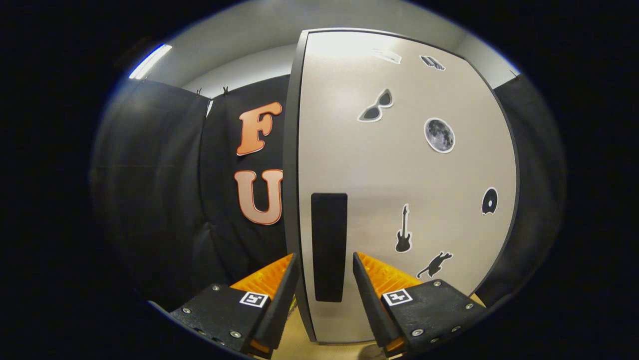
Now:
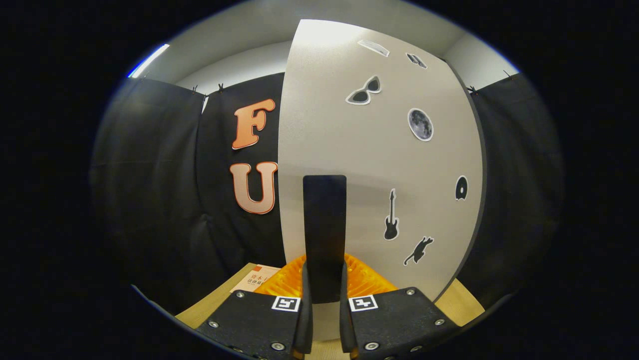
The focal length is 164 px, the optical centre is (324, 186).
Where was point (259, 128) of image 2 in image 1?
[265, 133]
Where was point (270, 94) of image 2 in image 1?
[276, 97]
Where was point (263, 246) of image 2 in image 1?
[268, 258]
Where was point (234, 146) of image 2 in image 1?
[239, 152]
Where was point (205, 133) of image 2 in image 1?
[209, 138]
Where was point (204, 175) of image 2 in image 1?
[208, 182]
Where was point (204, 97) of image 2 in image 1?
[209, 100]
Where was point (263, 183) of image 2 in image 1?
[269, 192]
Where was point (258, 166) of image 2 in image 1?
[264, 174]
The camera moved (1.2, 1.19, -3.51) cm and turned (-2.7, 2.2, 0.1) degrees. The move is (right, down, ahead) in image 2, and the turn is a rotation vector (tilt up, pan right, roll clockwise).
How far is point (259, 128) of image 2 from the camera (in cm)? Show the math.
Same point in image 1: (265, 133)
Lens distortion: too large to triangulate
Estimated depth ≈ 73.4 cm
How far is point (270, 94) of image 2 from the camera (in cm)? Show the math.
Same point in image 1: (276, 97)
Lens distortion: too large to triangulate
Estimated depth ≈ 73.8 cm
